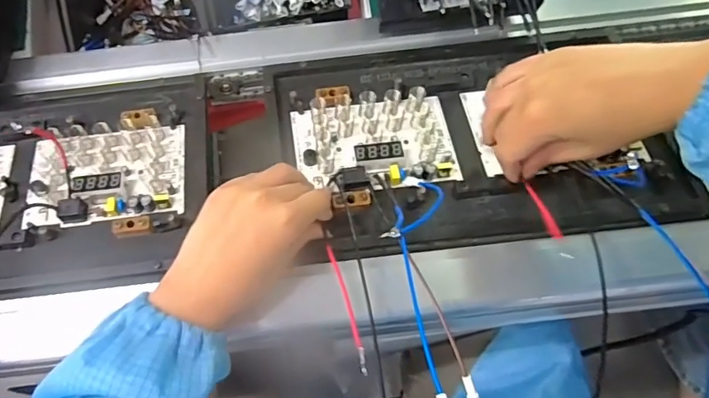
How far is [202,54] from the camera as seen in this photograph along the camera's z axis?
457 millimetres

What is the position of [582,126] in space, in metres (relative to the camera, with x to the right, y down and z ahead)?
(0.145, -0.048, 0.334)

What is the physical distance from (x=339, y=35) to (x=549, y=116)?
0.807ft

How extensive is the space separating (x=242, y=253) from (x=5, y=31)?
0.366 m

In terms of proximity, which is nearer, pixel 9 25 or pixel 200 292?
pixel 200 292

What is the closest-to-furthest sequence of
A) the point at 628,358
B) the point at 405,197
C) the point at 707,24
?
1. the point at 405,197
2. the point at 707,24
3. the point at 628,358

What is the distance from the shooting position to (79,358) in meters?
0.263

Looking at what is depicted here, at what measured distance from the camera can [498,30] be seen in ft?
1.430

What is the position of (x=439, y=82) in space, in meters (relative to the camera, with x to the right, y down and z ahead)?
(0.075, -0.108, 0.451)

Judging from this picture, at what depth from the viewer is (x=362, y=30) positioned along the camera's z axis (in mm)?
500

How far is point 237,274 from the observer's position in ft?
0.986

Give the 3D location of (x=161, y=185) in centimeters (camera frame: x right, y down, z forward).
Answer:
(-16.8, -1.2, 39.5)

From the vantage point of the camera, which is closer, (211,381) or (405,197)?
(211,381)

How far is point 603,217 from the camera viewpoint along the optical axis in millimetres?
393

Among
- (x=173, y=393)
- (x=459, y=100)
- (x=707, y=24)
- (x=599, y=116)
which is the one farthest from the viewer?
(x=707, y=24)

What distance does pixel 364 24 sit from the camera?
0.508 m

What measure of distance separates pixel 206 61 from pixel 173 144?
98mm

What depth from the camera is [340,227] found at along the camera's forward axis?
37.8 cm

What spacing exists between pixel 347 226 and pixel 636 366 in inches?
37.49

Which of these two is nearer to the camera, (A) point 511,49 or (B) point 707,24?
(A) point 511,49

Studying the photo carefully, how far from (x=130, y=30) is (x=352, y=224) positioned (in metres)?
0.396

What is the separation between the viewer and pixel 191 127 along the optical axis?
1.396ft

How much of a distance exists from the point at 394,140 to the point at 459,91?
0.086 meters
